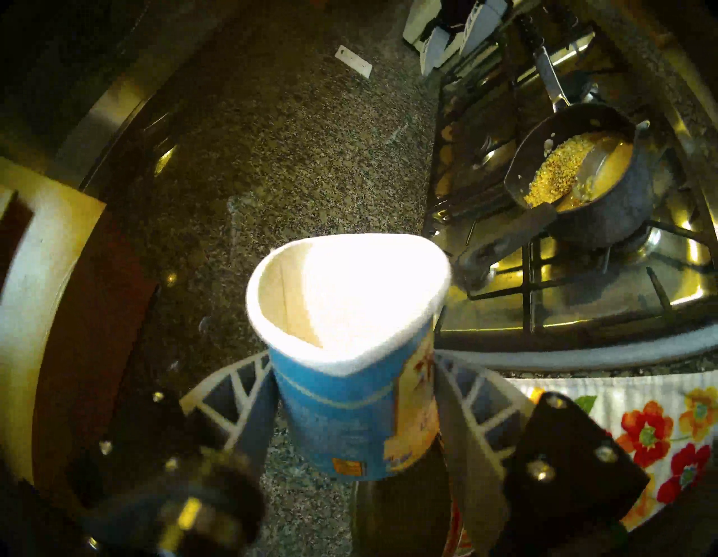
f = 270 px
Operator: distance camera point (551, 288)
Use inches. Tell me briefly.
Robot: From the lens, point (551, 288) is about 13.1 inches away.
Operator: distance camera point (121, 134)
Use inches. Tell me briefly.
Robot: From the lens, point (121, 134) is about 13.8 inches away.
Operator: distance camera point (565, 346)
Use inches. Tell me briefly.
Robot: From the lens, point (565, 346) is about 11.7 inches away.
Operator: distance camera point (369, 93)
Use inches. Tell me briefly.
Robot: From the lens, point (369, 93) is about 28.1 inches away.
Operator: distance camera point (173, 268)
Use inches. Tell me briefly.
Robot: From the lens, point (173, 268) is about 15.7 inches away.
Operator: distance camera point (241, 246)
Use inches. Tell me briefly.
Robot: From the lens, point (241, 246) is about 18.1 inches away.
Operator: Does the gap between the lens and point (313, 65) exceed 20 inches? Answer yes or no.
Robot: Yes
